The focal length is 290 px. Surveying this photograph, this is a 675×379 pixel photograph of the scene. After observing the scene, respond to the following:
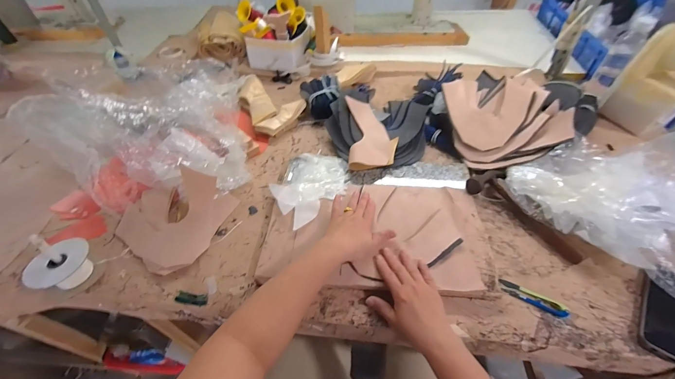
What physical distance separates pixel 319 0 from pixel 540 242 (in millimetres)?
984

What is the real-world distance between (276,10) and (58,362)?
142.2 cm

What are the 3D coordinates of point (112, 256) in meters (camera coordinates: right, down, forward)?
(-0.411, 0.123, 0.537)

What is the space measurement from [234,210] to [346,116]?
0.331 metres

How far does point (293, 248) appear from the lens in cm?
52.7

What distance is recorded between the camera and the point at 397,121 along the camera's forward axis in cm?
71.3

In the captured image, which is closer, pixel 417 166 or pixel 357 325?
pixel 357 325

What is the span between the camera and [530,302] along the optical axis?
467 mm

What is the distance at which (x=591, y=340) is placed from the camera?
430 millimetres

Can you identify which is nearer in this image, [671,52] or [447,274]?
[447,274]

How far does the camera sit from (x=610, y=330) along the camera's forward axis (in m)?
0.436

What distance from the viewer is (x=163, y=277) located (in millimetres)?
511

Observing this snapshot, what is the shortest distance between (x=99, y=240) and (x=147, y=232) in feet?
0.319

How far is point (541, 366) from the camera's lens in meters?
0.855

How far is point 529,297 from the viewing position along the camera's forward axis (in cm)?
46.9

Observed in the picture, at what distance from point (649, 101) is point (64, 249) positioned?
3.981 feet

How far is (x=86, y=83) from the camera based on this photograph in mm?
842

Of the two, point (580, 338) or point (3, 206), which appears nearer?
point (580, 338)

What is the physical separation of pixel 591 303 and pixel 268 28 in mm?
991

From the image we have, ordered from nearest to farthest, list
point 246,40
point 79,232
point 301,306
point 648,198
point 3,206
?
point 301,306 → point 648,198 → point 79,232 → point 3,206 → point 246,40

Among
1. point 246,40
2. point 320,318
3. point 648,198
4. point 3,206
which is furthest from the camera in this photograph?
point 246,40

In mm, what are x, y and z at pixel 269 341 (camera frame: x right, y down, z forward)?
(-87, 195, 376)

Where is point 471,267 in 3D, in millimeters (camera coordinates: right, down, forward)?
(224, 129, 490)
